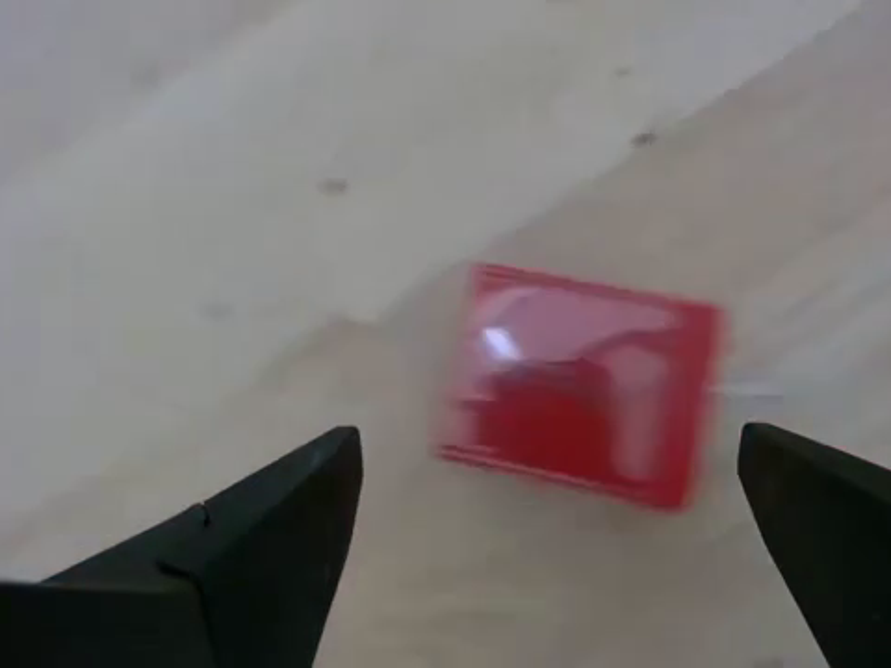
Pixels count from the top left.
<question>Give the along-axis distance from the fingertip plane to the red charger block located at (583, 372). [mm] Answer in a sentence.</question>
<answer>Along where the gripper points, the separation between its tips and the red charger block located at (583, 372) is 51 mm.</answer>
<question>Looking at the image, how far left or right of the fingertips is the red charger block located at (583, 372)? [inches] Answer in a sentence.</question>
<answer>To be in line with the red charger block located at (583, 372), the fingertips should slide 0.6 in right.</answer>
